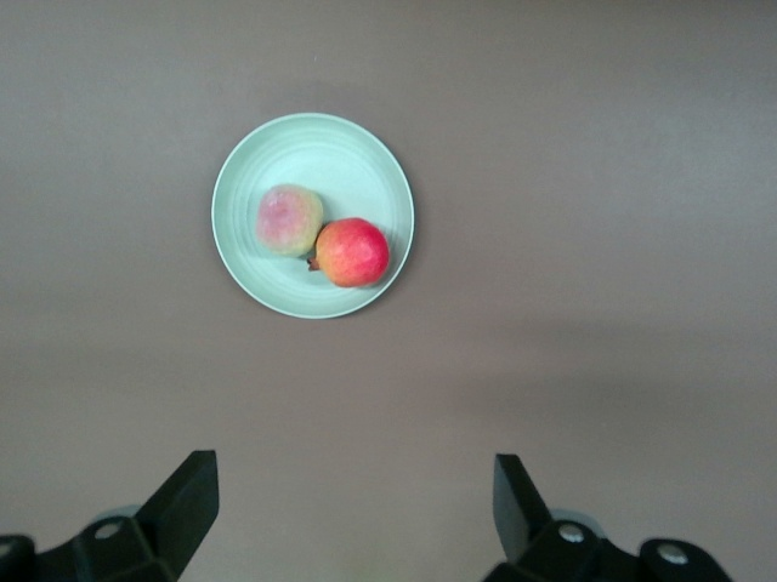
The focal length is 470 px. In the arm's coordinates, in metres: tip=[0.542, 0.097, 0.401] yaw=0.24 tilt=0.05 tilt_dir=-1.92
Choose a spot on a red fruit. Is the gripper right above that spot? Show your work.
Red fruit: pixel (352, 249)
Spot straight below the gripper: (389, 289)
Gap right in the image ≈ -0.036 m
Gap up in the image ≈ 0.052 m
Image right, in the arm's axes = (cos(yaw), sin(yaw)) = (cos(0.24), sin(0.24)) = (0.971, 0.238)
Image up, in the arm's axes = (-sin(yaw), cos(yaw)) = (-0.238, 0.971)
Move = gap right × image right + gap up × image up = -0.036 × (0.971, 0.238) + 0.052 × (-0.238, 0.971) = (-0.047, 0.042) m
New position = tip + move = (0.542, 0.097) + (-0.047, 0.042) = (0.495, 0.139) m
Distance to move = √((-0.047)² + 0.042²) = 0.063 m
Lined up (within 0.02 m)? 0.063 ≥ 0.02, so no
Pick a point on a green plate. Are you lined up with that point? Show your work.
Green plate: pixel (319, 152)
Spot straight below the gripper: (389, 289)
Gap right in the image ≈ -0.077 m
Gap up in the image ≈ 0.158 m
Image right, in the arm's axes = (cos(yaw), sin(yaw)) = (cos(0.24), sin(0.24)) = (0.971, 0.238)
Image up, in the arm's axes = (-sin(yaw), cos(yaw)) = (-0.238, 0.971)
Move = gap right × image right + gap up × image up = -0.077 × (0.971, 0.238) + 0.158 × (-0.238, 0.971) = (-0.112, 0.135) m
New position = tip + move = (0.542, 0.097) + (-0.112, 0.135) = (0.430, 0.232) m
Distance to move = √((-0.112)² + 0.135²) = 0.175 m
Lined up (within 0.02 m)? 0.175 ≥ 0.02, so no
